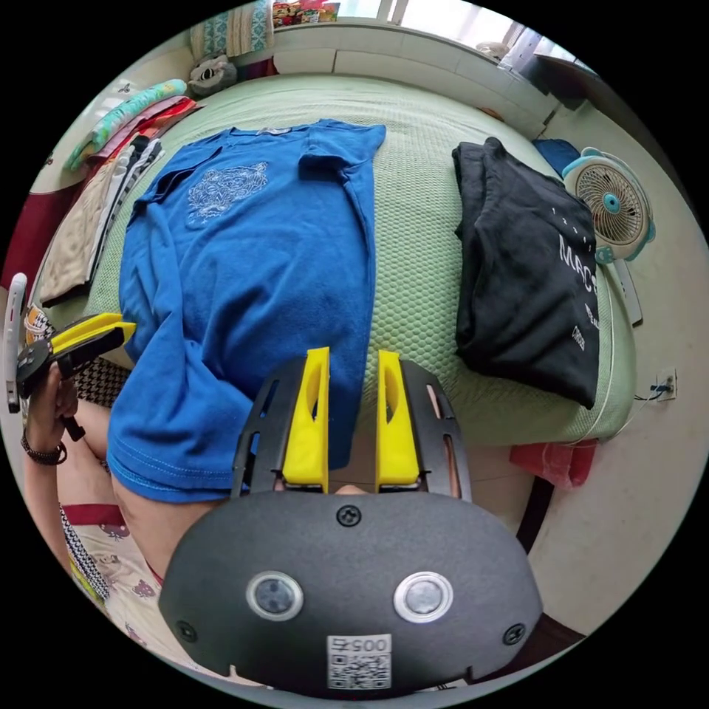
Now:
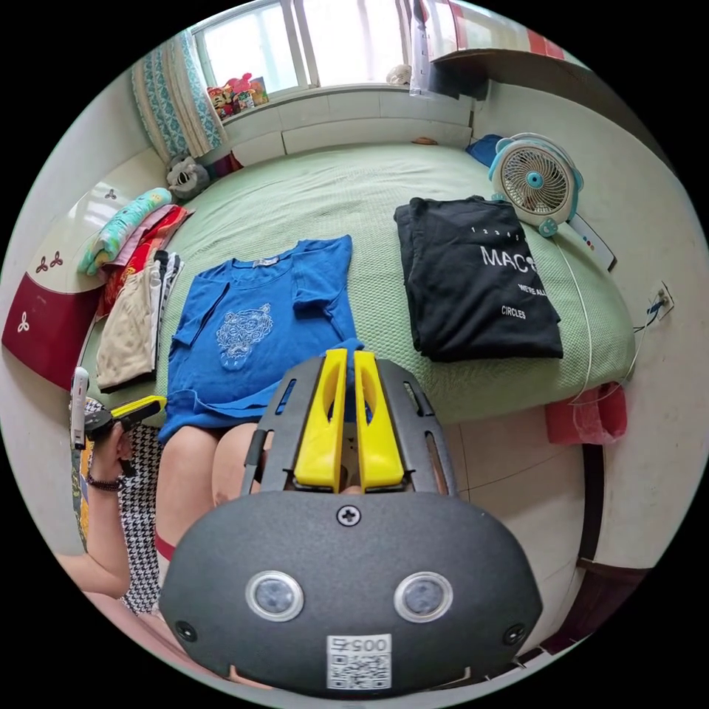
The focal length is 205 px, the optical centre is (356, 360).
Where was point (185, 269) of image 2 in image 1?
[165, 156]
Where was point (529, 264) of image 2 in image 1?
[593, 284]
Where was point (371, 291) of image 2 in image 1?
[399, 225]
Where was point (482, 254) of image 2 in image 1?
[560, 245]
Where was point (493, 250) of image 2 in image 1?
[569, 248]
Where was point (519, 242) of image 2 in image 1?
[590, 254]
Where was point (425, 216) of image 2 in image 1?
[502, 163]
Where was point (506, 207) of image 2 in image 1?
[585, 210]
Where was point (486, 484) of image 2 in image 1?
hidden
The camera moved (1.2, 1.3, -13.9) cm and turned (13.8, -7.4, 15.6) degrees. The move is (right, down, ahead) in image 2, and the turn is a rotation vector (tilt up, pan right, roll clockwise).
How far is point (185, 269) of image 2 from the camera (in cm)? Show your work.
In image 1: (165, 156)
Lens distortion: too large to triangulate
Depth: about 50.3 cm
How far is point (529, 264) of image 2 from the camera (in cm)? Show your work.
In image 1: (593, 284)
Lens distortion: too large to triangulate
Depth: about 31.0 cm
